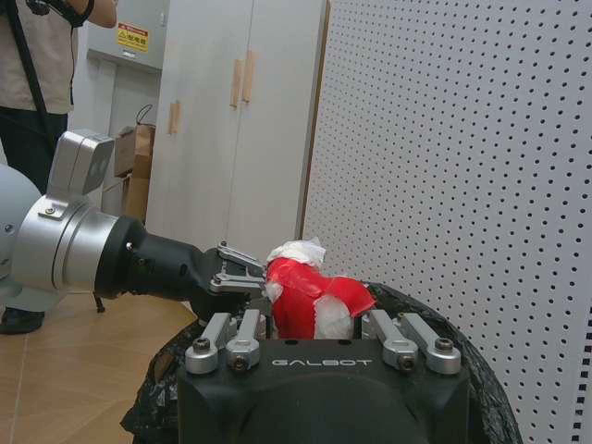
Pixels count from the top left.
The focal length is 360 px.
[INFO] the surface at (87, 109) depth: 2.84 metres
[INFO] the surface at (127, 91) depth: 2.94 metres
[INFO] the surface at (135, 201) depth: 2.40 metres
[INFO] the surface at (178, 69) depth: 1.95 metres
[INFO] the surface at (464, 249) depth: 0.51 metres
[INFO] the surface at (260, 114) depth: 1.11 metres
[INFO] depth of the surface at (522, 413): 0.43 metres
